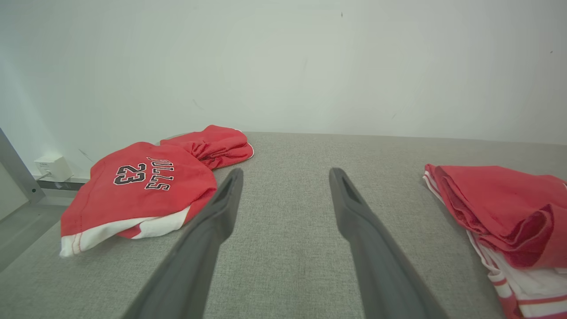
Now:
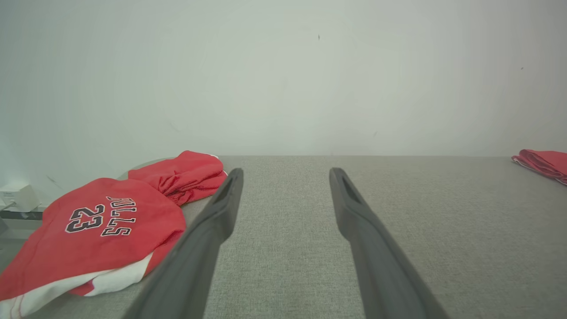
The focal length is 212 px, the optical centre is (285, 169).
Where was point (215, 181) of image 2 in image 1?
[241, 151]
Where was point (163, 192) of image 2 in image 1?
[196, 156]
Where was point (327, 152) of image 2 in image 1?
[345, 132]
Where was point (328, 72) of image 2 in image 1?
[351, 50]
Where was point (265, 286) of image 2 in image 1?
[291, 238]
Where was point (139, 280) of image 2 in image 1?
[178, 227]
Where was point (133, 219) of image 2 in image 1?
[172, 177]
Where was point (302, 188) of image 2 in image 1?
[323, 160]
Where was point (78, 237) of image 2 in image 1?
[125, 188]
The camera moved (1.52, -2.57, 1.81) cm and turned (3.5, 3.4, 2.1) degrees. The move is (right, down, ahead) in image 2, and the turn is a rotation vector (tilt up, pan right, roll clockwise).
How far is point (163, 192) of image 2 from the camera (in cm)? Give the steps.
Same point in image 1: (196, 156)
Lens distortion: small
With the camera's turn undone = (196, 156) rotated by (-3.5, -3.4, -2.1) degrees = (181, 172)
Shift in y = 172 - 192 = -20 px
Pixels from centre = 172 - 169 = 3 px
Depth = (focal length · move down - pixels from centre · move ahead) / shift = (212 · (-2.57) - 3 · 1.81) / (-20) = (-544.84 - 5.43) / (-20) = -550.27 / (-20) = 27.5 cm
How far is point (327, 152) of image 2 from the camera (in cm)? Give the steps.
Same point in image 1: (345, 132)
Lens distortion: small
With the camera's turn undone = (345, 132) rotated by (-3.5, -3.4, -2.1) degrees = (330, 144)
Shift in y = 144 - 152 = -8 px, too small to triangulate
Estimated depth ≈ 63.4 cm
